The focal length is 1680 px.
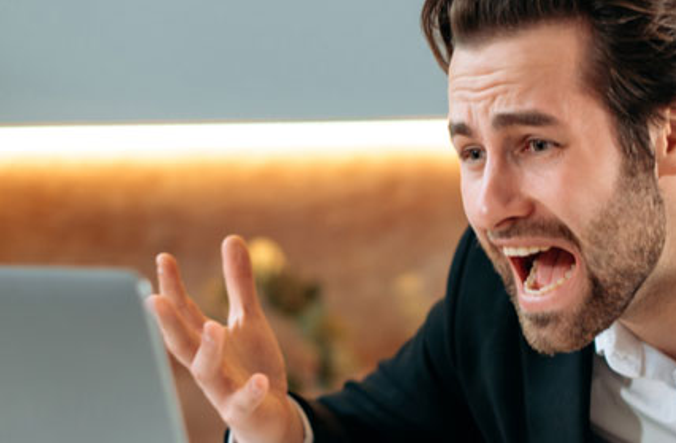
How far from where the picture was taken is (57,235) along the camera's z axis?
347 centimetres

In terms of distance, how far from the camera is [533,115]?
4.83ft

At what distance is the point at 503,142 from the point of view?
148 cm

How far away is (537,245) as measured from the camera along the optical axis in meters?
1.49

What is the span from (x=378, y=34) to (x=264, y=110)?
25cm

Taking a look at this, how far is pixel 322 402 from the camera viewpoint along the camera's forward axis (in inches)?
65.9

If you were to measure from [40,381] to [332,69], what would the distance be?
1993 millimetres

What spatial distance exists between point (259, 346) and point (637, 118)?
15.9 inches

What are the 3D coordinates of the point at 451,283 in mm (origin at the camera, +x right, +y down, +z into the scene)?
(112, 61, 1652)

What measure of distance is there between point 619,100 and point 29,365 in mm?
761

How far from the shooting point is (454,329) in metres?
1.63

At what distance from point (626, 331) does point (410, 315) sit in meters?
1.69

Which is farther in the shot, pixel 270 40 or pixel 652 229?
pixel 270 40

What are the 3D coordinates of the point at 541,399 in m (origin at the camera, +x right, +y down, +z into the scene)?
(0.19, 0.16, 1.52)

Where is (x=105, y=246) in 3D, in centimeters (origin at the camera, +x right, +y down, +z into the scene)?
(-47, 5, 344)

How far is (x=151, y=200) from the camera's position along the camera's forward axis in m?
3.39

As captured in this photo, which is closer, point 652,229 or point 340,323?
point 652,229

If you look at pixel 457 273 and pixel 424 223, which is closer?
pixel 457 273

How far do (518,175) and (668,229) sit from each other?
15 cm

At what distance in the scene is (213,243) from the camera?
3.38 metres

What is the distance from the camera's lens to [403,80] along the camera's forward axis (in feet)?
9.29
